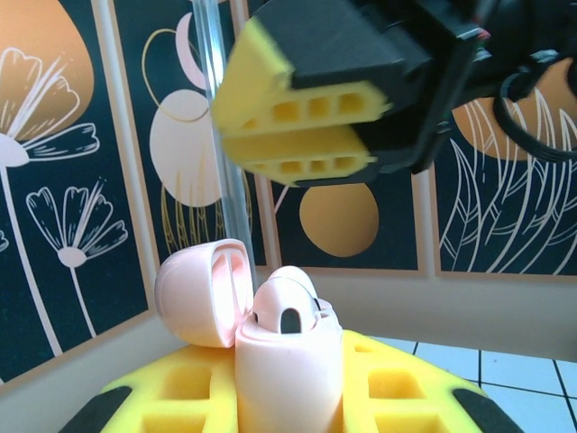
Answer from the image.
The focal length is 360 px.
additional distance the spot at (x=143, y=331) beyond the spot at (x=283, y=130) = 50.9 centimeters
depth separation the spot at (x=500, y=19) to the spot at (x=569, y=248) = 43.5 centimeters
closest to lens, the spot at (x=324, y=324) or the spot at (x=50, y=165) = The spot at (x=324, y=324)
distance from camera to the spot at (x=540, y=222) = 58.5 centimeters
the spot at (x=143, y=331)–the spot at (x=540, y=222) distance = 71.0 centimeters
